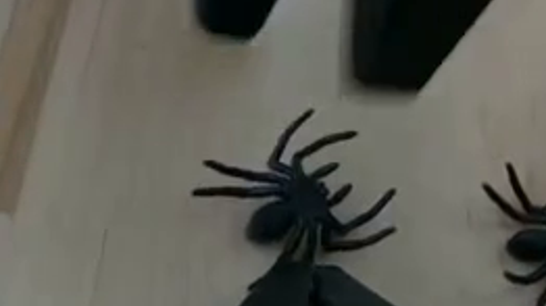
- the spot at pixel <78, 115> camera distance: 11.8 centimeters
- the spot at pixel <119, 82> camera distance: 12.4 centimeters
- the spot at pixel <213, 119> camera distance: 12.5 centimeters
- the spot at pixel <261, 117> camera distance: 12.8 centimeters
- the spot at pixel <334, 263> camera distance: 11.5 centimeters
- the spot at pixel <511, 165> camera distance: 13.4 centimeters
